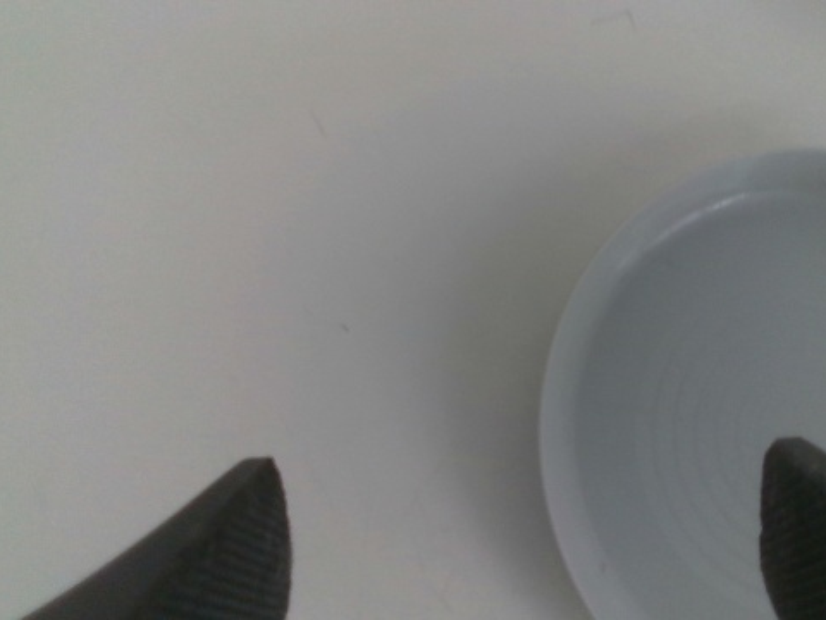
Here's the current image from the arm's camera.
Input: Which way is the white bowl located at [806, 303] from the fingertips, left or right, and how far?
Output: Right by 3.7 inches.
Input: 10 inches forward along the gripper axis — would that still leave it short of the white bowl? Yes or no?
Output: No.
